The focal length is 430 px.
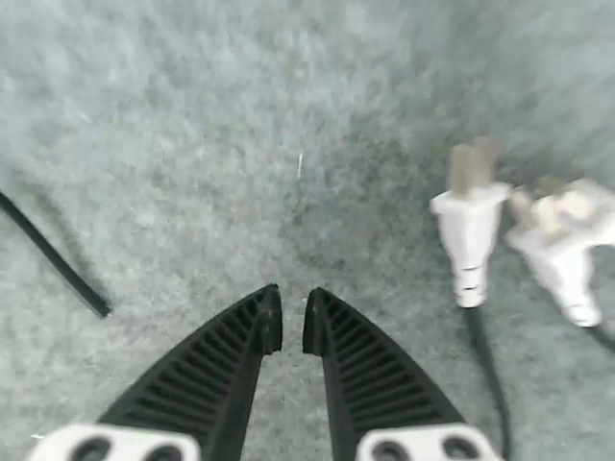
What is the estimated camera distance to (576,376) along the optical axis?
0.16 meters

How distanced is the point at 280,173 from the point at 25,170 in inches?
3.04

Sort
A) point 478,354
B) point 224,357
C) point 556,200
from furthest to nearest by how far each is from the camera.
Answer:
point 478,354
point 556,200
point 224,357

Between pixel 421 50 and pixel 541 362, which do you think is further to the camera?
pixel 541 362

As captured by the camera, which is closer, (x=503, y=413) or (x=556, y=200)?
(x=556, y=200)

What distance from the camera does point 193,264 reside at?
14.1cm

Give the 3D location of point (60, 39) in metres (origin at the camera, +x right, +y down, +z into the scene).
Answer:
(-0.075, -0.056, 0.126)

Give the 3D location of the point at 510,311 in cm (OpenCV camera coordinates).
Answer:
(6.8, 2.8, 15.2)

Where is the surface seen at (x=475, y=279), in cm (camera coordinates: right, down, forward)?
(5.1, 1.6, 14.1)

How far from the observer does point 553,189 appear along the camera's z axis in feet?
0.43

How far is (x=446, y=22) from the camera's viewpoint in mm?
132

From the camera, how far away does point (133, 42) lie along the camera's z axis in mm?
127

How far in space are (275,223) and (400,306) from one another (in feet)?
0.17

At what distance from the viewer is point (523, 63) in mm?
136

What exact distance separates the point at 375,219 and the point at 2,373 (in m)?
0.13

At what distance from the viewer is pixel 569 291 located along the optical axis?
13.8 cm

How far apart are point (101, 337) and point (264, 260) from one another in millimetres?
59

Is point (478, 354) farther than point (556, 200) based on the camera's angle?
Yes

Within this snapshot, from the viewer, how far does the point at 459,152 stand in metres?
0.13

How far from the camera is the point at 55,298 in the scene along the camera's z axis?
140mm

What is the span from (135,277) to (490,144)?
0.401ft

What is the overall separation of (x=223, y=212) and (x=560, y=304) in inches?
4.72

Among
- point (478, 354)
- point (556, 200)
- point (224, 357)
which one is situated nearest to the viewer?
point (224, 357)
